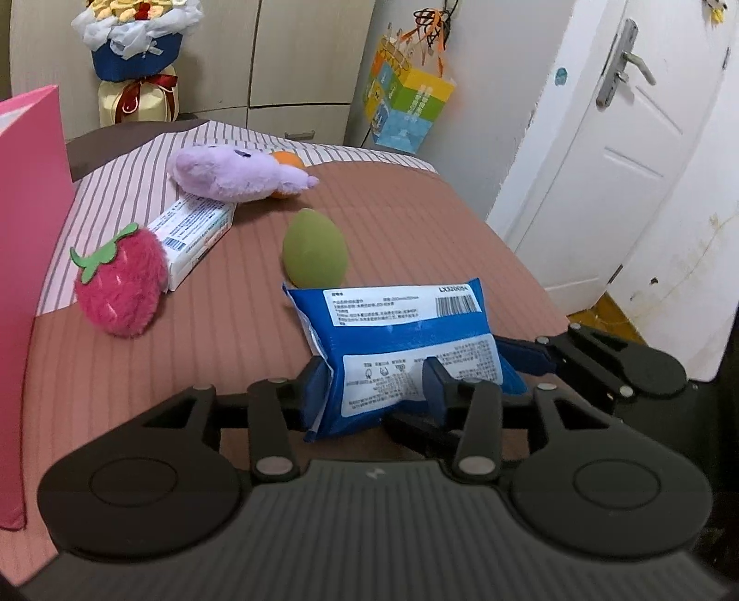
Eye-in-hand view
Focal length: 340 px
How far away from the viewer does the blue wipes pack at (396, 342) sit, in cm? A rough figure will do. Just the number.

17

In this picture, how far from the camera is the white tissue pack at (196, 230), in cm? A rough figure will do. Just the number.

20

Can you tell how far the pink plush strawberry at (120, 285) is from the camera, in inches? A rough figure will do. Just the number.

6

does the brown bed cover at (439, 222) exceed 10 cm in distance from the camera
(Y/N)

Y.

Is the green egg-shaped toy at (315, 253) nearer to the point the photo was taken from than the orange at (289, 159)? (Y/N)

Y.

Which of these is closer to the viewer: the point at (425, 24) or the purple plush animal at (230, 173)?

purple plush animal at (230, 173)

